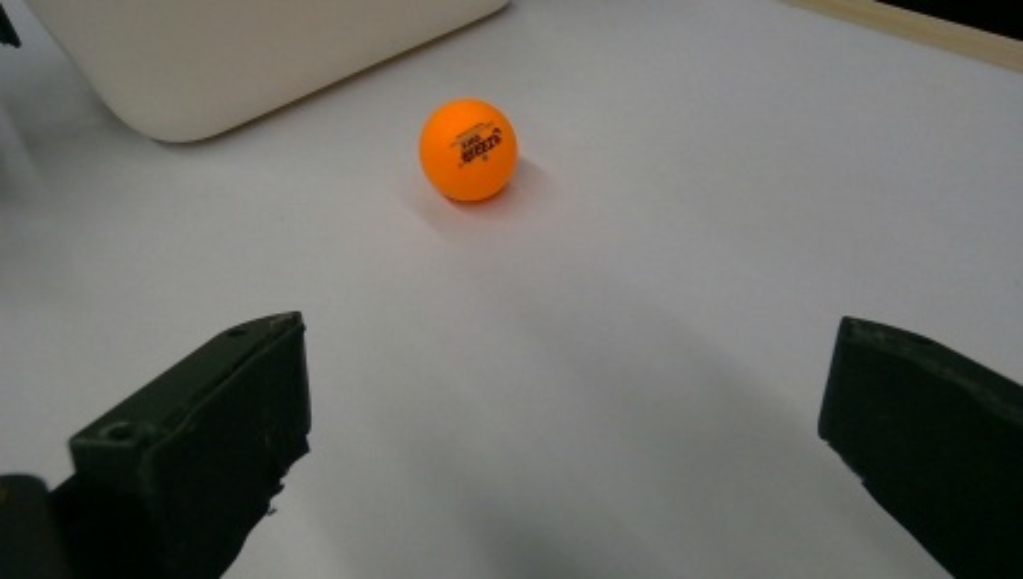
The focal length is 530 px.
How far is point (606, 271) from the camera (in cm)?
19.4
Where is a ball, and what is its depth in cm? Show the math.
Location: (466, 148)
Endpoints: (468, 100), (468, 201)
Apparent size = 201 − 100 = 101 px
Physical size ≈ 3.9 cm
Distance = focal length × physical size ÷ apparent size = 530 × 3.9 ÷ 101 = 20.5 cm
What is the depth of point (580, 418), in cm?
15.8
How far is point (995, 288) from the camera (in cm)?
18.0
